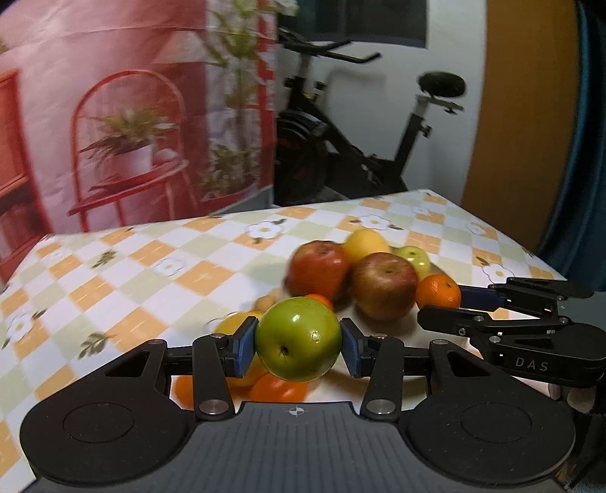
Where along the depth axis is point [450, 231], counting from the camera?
~17.0 inches
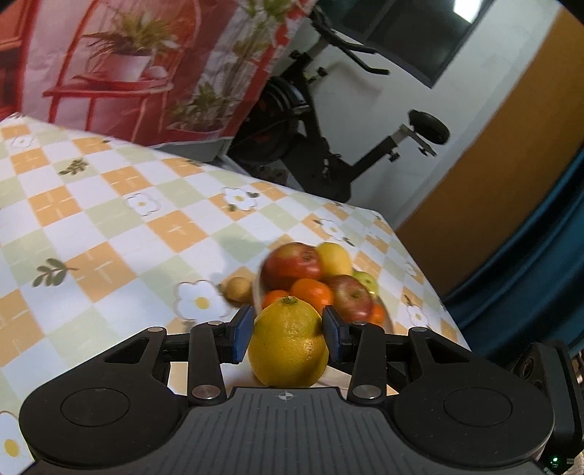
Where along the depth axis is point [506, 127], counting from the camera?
~22.9 inches
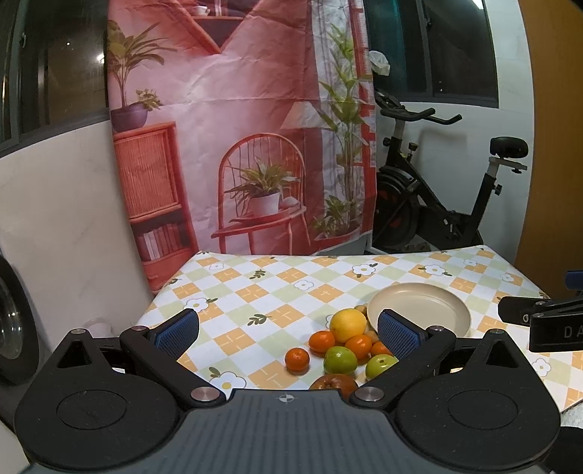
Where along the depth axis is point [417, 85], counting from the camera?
~61.0 inches
